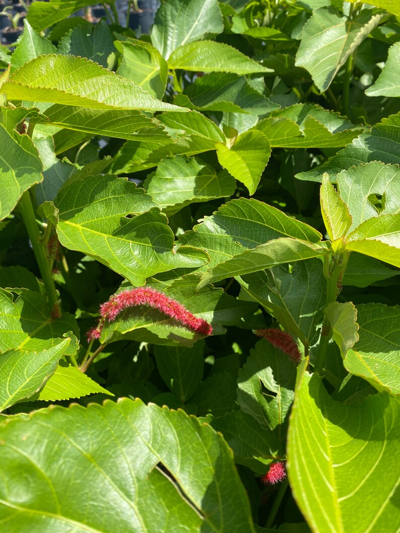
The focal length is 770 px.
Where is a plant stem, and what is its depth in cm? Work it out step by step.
Location: (38, 249)
Edges: (23, 193), (57, 310)
Apparent span = sqrt((57 - 23)**2 + (310 - 193)**2) = 122 px
Actual span ~ 9.7 cm
Depth = focal length * actual span / apparent span = 770 * 9.7 / 122 = 61.2 cm
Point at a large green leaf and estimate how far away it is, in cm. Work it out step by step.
Location: (172, 327)
Edges: (103, 330), (253, 303)
Apparent span = sqrt((253 - 103)**2 + (330 - 303)**2) = 152 px
Actual span ~ 12.2 cm
Depth = focal length * actual span / apparent span = 770 * 12.2 / 152 = 61.8 cm
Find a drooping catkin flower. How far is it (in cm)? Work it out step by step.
Location: (155, 304)
Edges: (110, 298), (211, 327)
Apparent span = sqrt((211 - 110)**2 + (327 - 298)**2) = 105 px
Actual span ~ 8.2 cm
Depth = focal length * actual span / apparent span = 770 * 8.2 / 105 = 60.1 cm
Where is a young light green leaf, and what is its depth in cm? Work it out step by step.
Location: (119, 231)
Edges: (59, 194), (200, 265)
Apparent span = sqrt((200 - 59)**2 + (265 - 194)**2) = 158 px
Actual span ~ 12.0 cm
Depth = focal length * actual span / apparent span = 770 * 12.0 / 158 = 58.5 cm
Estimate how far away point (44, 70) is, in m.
0.57
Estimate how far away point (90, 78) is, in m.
0.57
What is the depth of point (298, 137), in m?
0.69
